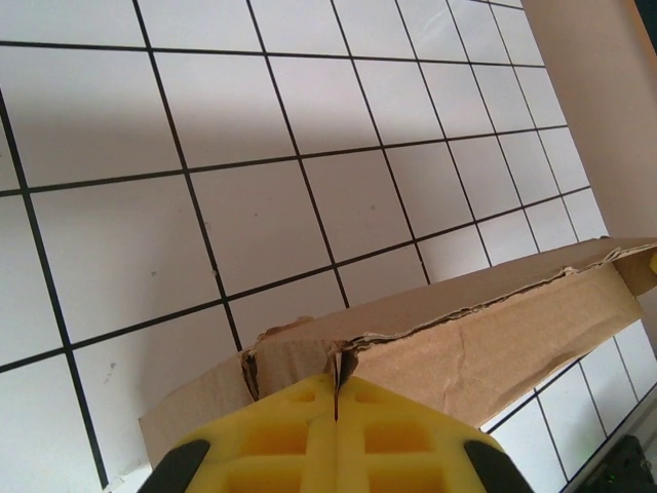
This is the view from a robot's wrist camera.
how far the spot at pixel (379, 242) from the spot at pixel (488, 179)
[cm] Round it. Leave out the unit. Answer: 20
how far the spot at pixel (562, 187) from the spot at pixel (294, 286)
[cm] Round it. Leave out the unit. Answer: 45
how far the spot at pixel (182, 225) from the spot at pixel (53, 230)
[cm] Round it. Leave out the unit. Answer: 8
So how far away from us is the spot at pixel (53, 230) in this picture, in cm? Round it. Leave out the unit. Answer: 25
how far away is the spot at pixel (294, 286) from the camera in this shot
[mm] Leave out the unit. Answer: 324
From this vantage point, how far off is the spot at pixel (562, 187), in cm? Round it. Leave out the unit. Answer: 57
